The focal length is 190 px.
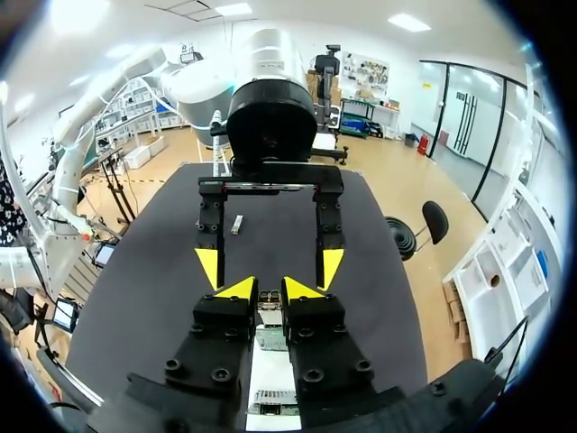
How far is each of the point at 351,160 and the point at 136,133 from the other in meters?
3.999

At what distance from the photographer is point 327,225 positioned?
16.1cm

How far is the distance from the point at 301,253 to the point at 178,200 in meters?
0.373

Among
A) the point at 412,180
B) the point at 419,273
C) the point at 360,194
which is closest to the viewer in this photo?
the point at 360,194

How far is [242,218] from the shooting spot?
1.447ft

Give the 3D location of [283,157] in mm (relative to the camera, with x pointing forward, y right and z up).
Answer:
(161, 6, 46)

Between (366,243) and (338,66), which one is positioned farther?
(338,66)

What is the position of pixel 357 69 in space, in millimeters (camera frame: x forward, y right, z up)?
(2829, 1650, 2863)

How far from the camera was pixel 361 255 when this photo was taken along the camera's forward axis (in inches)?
14.40

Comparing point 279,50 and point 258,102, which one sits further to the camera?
point 279,50

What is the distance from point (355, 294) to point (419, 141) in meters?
4.551

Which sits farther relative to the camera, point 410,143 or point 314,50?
point 410,143

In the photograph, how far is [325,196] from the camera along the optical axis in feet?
0.558

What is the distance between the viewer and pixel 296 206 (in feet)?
1.600

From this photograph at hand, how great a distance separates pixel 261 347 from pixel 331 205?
0.652 ft

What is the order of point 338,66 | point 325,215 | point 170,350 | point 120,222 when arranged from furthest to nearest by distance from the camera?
point 338,66 > point 120,222 > point 170,350 > point 325,215

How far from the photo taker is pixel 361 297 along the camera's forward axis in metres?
0.293

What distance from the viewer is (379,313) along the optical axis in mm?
264

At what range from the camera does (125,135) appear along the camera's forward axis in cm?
365.6

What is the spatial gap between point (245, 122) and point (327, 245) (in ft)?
0.376

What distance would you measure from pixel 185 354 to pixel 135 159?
3.194m

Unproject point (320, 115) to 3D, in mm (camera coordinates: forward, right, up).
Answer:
(2009, 520, 1115)

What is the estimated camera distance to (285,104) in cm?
10.5
